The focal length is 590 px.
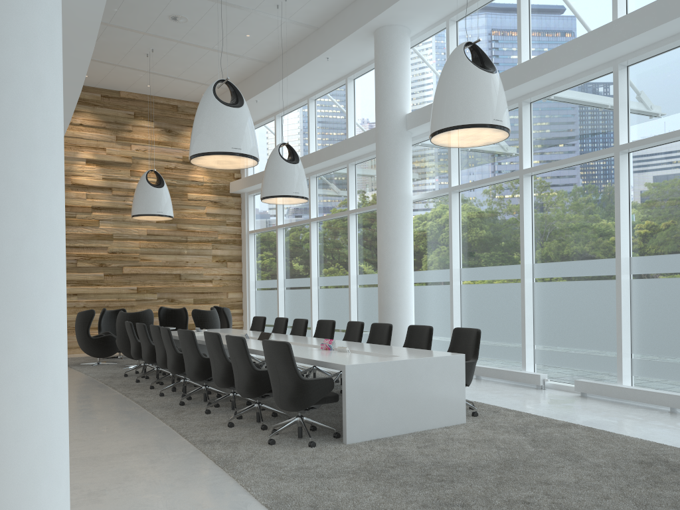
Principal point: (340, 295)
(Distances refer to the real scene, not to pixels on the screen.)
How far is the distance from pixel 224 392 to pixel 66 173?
910 centimetres

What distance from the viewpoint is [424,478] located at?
438cm

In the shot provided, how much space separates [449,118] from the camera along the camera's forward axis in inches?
243

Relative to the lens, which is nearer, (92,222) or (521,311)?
(521,311)

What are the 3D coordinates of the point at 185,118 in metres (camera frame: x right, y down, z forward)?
(-4.20, -4.82, 16.01)

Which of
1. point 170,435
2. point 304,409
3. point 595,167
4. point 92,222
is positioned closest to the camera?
point 304,409

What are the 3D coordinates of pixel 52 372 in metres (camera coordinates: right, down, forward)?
(-1.39, 0.37, 2.86)

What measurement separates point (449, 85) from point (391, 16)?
4687 mm

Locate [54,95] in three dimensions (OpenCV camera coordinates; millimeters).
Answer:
(-1407, -989, 2906)

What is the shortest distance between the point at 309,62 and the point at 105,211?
660 centimetres

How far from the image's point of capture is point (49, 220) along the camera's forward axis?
285cm

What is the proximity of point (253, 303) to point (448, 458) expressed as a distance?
1230cm

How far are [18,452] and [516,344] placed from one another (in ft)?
25.2

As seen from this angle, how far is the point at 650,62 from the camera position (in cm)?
717

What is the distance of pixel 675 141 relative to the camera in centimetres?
690

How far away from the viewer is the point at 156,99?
15597 millimetres

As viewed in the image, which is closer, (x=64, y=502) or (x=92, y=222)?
(x=64, y=502)

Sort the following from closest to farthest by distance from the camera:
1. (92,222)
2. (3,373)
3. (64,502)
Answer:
(3,373) → (64,502) → (92,222)

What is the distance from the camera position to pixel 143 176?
41.2 feet

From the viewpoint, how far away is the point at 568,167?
27.1 ft

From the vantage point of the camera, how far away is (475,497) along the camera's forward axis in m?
3.94

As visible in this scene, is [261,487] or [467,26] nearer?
[261,487]

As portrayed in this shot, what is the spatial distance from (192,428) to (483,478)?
3141mm
